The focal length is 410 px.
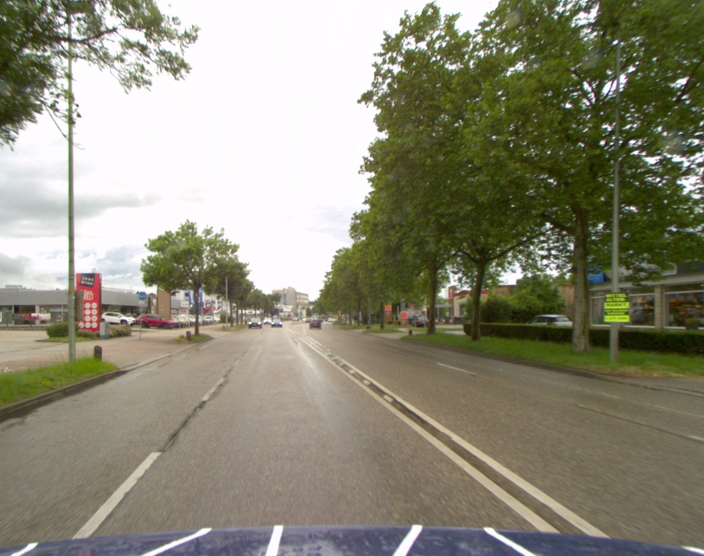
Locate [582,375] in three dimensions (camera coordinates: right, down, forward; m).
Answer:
(6.50, 2.91, 13.08)

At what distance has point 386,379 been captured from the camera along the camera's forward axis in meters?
11.0

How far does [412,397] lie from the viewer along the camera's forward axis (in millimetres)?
8555

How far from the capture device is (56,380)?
28.0ft

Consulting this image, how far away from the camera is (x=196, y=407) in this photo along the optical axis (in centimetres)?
716

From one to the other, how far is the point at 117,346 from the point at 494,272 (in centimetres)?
2899

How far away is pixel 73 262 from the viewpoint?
10.4 metres

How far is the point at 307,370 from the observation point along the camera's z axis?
12661 millimetres

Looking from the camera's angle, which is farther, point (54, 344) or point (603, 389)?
point (54, 344)

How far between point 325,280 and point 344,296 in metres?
5.77

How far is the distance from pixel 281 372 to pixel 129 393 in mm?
4487

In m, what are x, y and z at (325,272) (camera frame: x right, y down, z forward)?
(-4.61, -0.80, 64.23)

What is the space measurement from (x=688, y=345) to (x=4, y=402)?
21211 mm

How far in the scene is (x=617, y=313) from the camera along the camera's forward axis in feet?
44.4

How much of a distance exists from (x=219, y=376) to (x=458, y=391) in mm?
6419

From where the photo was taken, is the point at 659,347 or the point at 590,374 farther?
the point at 659,347

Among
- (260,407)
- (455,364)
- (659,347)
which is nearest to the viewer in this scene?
(260,407)

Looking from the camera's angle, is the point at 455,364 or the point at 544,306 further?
the point at 544,306

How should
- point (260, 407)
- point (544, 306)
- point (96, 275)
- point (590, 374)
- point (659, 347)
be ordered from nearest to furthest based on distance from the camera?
point (260, 407)
point (590, 374)
point (659, 347)
point (96, 275)
point (544, 306)

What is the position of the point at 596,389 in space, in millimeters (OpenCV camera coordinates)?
(5839, 2810, 11127)

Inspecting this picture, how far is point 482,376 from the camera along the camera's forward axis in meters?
12.6

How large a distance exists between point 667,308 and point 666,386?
20.7 meters

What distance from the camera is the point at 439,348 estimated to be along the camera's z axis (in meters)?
24.1
